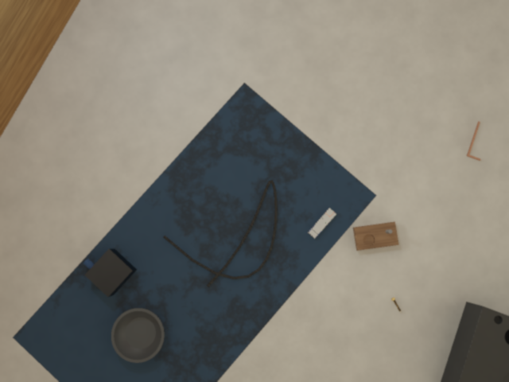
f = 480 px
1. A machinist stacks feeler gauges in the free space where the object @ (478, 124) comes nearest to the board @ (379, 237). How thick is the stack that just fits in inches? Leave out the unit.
7.3
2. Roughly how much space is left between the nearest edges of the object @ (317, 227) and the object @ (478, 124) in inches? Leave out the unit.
10.5
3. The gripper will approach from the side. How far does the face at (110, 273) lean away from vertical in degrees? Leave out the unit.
90
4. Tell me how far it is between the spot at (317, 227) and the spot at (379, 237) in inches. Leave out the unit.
4.4
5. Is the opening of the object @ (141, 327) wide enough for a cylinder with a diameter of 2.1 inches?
Yep
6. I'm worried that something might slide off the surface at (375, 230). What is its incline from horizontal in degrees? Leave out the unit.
1
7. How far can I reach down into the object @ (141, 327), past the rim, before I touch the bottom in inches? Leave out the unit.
0.8
